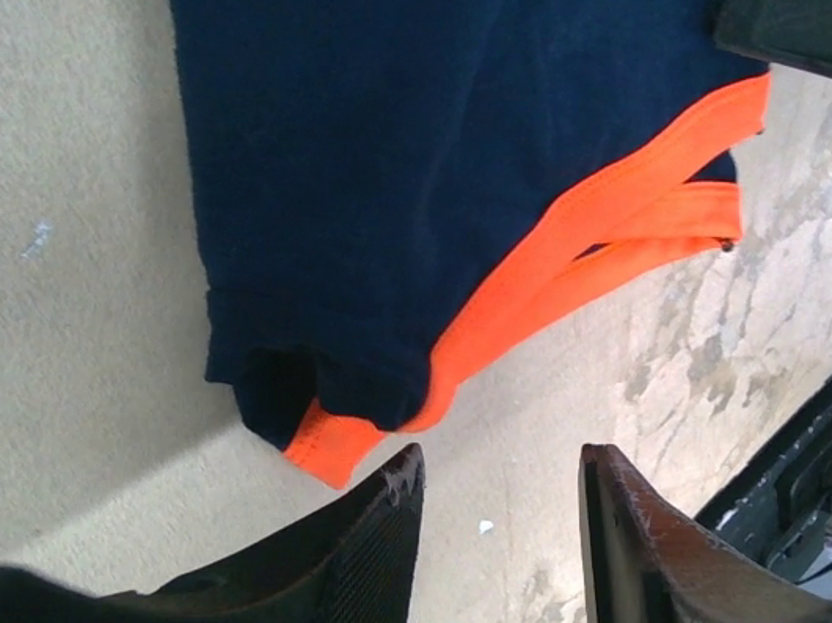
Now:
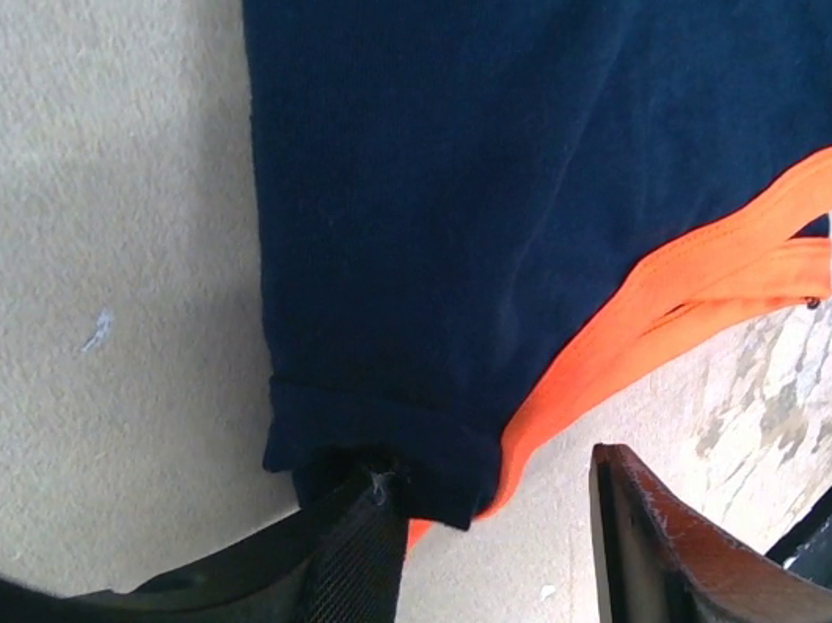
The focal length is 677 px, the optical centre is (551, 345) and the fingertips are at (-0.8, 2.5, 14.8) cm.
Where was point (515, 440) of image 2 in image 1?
[444, 359]
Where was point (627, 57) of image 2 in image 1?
[526, 4]
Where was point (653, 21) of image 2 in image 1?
out of view
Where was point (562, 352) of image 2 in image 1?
[486, 280]
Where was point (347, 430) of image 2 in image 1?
[277, 331]
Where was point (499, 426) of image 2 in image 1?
[427, 343]
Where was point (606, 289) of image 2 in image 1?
[525, 223]
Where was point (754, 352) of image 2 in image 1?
[675, 302]
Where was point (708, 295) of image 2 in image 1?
[623, 234]
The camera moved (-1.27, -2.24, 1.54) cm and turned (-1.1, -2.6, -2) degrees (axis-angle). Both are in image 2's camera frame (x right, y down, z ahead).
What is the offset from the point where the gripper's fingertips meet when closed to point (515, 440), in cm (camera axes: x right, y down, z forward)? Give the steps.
Match in image 1: (444, 359)
Lens distortion: small
Corrected for the turn = (444, 359) rotated by (1.1, 2.6, 2) degrees = (475, 343)
Disparity in y = 343 − 440 = -97 px
Pixels from centre = 343 − 345 = -2 px
Depth = (focal length × move down − pixels from centre × move ahead) ÷ disparity = (677 × (-2.24) − (-2) × 1.54) ÷ (-97) = (-1516.48 − (-3.08)) ÷ (-97) = -1513.4 ÷ (-97) = 15.6 cm
Right of the camera = (x − centre x) × depth ÷ focal length = (515 − 551) × 15.6 ÷ 677 = -0.8 cm
Down from the camera = (y − centre y) × depth ÷ focal length = (440 − 345) × 15.6 ÷ 677 = 2.2 cm
Offset = (right, down, depth) − fingertips = (-0.8, 2.2, 15.6) − (-0.8, 2.5, 14.8) = (0.0, -0.3, 0.8) cm
Between the fingers? maybe
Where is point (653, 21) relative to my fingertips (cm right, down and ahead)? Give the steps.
Match in image 1: out of view, so can't triangulate
Estimated depth ≈ 15.0 cm
Right of the camera = (x − centre x) × depth ÷ focal length = (653 − 551) × 15.0 ÷ 677 = 2.3 cm
Down from the camera = (y − centre y) × depth ÷ focal length = (21 − 345) × 15.0 ÷ 677 = -7.2 cm
Offset = (right, down, depth) − fingertips = (2.3, -7.2, 15.0) − (-0.8, 2.5, 14.8) = (3.1, -9.7, 0.2) cm
Between the fingers? no
